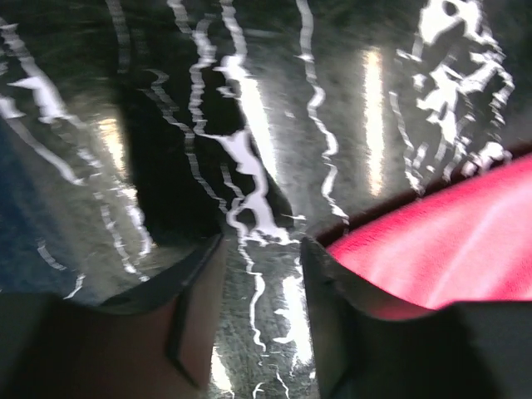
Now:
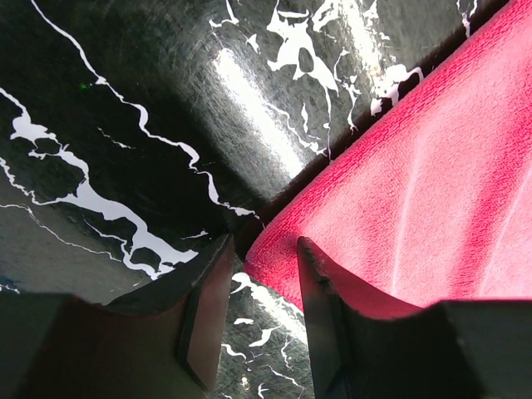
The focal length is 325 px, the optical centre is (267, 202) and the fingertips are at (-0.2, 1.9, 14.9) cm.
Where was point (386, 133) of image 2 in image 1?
[474, 192]
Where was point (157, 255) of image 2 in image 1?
[257, 221]
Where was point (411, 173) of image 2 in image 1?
[473, 233]
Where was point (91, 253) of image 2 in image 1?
[207, 196]
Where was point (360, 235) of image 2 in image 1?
[412, 271]
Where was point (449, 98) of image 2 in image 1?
[525, 184]
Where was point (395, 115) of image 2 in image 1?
[485, 180]
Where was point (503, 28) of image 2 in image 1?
out of view
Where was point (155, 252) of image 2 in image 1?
[258, 217]
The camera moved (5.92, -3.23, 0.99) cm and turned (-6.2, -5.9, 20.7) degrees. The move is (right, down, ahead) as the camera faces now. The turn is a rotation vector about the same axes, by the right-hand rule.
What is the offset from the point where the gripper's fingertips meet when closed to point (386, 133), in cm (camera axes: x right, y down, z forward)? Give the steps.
Match in image 1: (474, 192)
Lens distortion: small
With the camera's turn undone = (474, 192) rotated by (6.2, 5.9, -20.7) degrees = (504, 69)
Shift in x = 504 - 386 = 118 px
Pixels from centre = 504 - 267 = 237 px
Depth = (focal length · move right - pixels from centre · move ahead) / shift = (325 · 5.92 - 237 · 0.99) / 118 = (1924 - 234.63) / 118 = 1689.37 / 118 = 14.3 cm
Right of the camera = (x - centre x) · depth / focal length = (386 - 267) · 14.3 / 325 = 5.2 cm
Down from the camera = (y - centre y) · depth / focal length = (133 - 202) · 14.3 / 325 = -3.0 cm
From the fingertips = (right, down, depth) - fingertips = (5.2, -3.0, 14.3) - (-0.2, 1.9, 14.9) = (5.4, -4.9, -0.6) cm
Between the fingers? no
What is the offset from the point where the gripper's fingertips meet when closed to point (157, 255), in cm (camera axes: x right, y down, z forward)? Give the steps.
Match in image 1: (257, 221)
Lens distortion: small
With the camera's turn undone = (257, 221) rotated by (6.2, 5.9, -20.7) degrees = (291, 183)
Shift in x = 291 - 157 = 134 px
Pixels from centre = 291 - 267 = 24 px
Depth = (focal length · move right - pixels from centre · move ahead) / shift = (325 · 5.92 - 24 · 0.99) / 134 = (1924 - 23.76) / 134 = 1900.24 / 134 = 14.2 cm
Right of the camera = (x - centre x) · depth / focal length = (157 - 267) · 14.2 / 325 = -4.8 cm
Down from the camera = (y - centre y) · depth / focal length = (255 - 202) · 14.2 / 325 = 2.3 cm
From the fingertips = (right, down, depth) - fingertips = (-4.8, 2.3, 14.2) - (-0.2, 1.9, 14.9) = (-4.6, 0.4, -0.7) cm
Between the fingers? maybe
